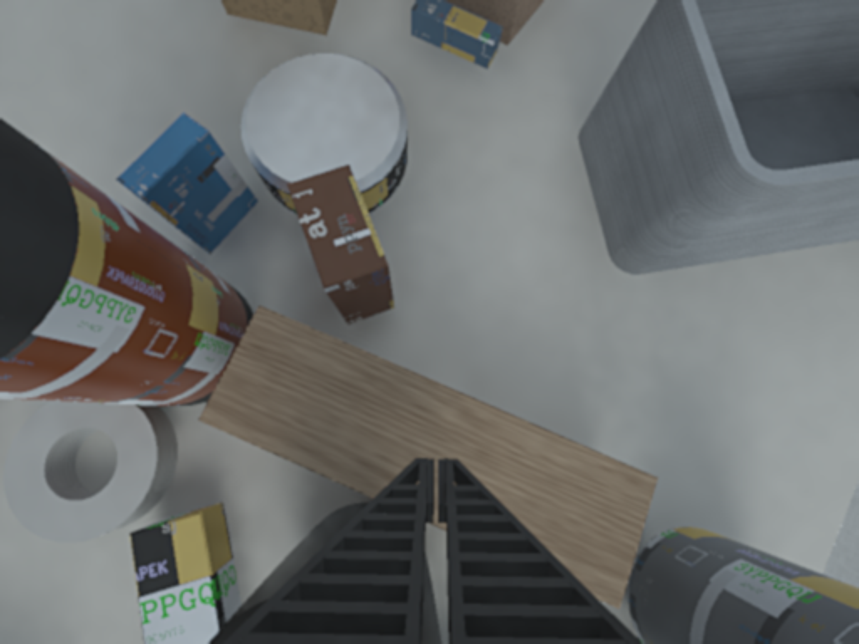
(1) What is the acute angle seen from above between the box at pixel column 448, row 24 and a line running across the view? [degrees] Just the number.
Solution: 26
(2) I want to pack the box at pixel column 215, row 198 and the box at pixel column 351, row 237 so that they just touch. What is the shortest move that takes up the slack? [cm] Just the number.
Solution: 4
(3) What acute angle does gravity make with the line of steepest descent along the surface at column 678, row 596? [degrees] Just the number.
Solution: 0
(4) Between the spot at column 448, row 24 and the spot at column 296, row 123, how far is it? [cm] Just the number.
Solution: 11
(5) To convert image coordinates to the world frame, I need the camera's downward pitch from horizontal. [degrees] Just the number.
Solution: 78
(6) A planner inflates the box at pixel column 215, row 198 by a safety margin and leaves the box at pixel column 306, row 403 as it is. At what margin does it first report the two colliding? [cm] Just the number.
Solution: 7
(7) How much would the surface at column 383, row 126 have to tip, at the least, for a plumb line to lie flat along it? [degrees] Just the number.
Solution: 90
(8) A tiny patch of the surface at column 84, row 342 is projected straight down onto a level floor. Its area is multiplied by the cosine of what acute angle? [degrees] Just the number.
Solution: 90
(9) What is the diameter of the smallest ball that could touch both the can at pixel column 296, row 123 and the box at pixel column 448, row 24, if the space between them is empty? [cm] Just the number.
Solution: 5
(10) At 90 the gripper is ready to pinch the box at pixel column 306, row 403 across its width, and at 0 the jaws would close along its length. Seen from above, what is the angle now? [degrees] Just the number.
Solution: 23
